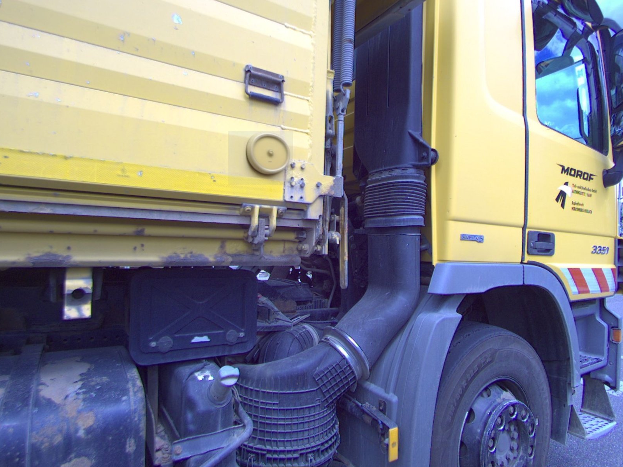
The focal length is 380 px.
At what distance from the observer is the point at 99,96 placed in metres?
1.22

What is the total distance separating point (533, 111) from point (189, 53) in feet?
5.56

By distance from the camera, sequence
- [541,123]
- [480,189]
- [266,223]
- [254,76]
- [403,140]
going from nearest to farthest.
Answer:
[254,76] < [266,223] < [403,140] < [480,189] < [541,123]

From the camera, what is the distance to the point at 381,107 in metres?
1.76

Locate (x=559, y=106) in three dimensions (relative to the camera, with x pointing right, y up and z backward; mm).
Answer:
(1169, 578, -1849)

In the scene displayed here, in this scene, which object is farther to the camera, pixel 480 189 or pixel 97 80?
pixel 480 189

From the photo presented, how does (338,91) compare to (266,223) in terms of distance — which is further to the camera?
(338,91)

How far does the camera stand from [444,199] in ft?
4.93

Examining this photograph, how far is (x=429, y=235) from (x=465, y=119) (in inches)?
21.6

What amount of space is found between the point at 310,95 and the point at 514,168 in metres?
1.10

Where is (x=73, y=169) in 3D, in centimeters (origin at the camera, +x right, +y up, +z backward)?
(-73, 19, -116)

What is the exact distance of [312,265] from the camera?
269 cm

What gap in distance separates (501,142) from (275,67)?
1090 mm

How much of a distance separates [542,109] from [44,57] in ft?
6.81

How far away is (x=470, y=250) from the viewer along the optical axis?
172cm

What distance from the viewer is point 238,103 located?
3.81 ft

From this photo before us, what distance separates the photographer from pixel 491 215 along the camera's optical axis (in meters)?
1.80

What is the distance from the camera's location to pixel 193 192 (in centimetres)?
137

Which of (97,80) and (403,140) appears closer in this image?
(97,80)

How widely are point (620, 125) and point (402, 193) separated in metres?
1.51

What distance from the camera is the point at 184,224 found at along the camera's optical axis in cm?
122

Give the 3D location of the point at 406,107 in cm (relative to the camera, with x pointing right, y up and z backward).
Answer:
(41, 53, -169)

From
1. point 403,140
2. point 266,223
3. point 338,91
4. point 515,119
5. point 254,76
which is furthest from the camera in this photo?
point 515,119
